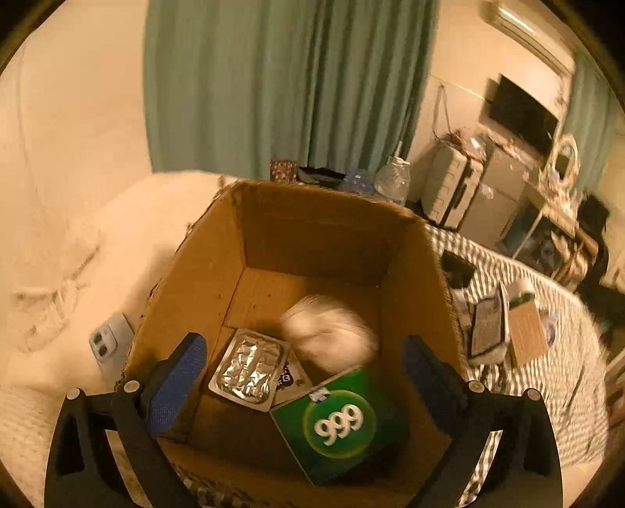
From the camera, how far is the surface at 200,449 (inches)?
Estimated at 6.8 inches.
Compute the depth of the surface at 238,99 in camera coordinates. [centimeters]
Close to 83.6 centimeters.
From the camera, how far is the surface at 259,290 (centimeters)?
Its depth is about 32.3 centimeters.
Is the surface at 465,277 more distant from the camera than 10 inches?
Yes
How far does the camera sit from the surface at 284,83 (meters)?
Roughly 1.268 meters.
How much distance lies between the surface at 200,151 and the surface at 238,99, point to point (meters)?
0.315 meters
